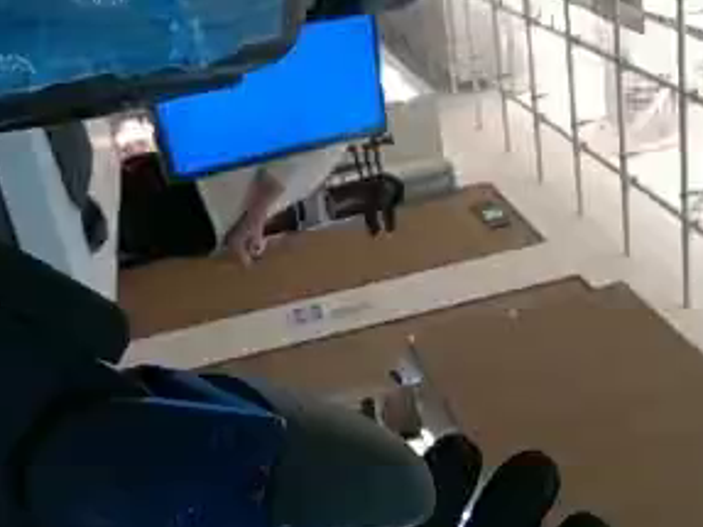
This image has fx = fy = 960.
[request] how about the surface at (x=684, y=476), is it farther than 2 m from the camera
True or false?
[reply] True
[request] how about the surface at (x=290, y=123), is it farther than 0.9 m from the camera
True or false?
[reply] True
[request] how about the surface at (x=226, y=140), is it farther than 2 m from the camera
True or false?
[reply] False
